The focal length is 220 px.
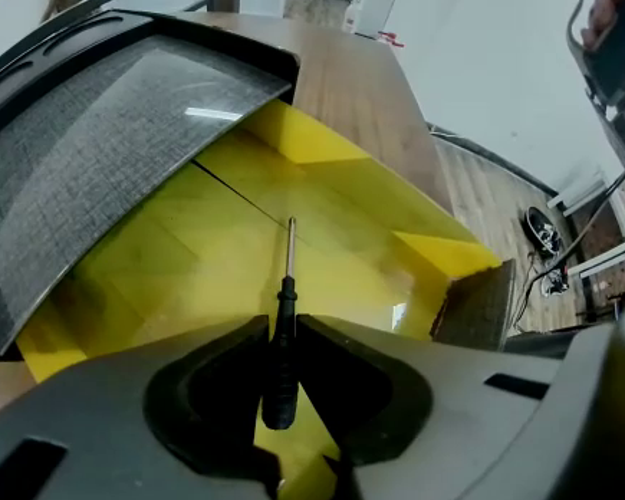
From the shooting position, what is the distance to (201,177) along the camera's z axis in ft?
0.439

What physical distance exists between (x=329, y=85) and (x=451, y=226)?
0.218m

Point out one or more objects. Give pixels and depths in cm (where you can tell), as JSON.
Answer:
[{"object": "screwdriver", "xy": [276, 380]}, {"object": "dark grey lid", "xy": [92, 155]}, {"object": "yellow box", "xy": [165, 263], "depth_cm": 11.2}]

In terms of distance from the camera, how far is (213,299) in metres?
0.115

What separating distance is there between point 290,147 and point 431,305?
0.155 metres

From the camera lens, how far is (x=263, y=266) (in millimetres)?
129

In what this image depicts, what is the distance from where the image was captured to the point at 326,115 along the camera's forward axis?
0.200 m

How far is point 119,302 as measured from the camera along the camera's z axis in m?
0.097

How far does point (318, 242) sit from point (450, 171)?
1.795 m

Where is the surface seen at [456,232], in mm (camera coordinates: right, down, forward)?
(98, -9, 137)

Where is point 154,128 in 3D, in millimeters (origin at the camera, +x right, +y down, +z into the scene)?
(-78, -59, 79)

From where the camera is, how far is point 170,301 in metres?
0.108

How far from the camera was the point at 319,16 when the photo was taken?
7.625 ft

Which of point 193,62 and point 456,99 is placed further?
point 456,99

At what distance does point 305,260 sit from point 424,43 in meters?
1.886

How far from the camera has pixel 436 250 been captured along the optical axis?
154mm

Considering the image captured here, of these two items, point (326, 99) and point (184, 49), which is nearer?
point (184, 49)

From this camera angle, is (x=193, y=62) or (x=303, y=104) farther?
(x=303, y=104)
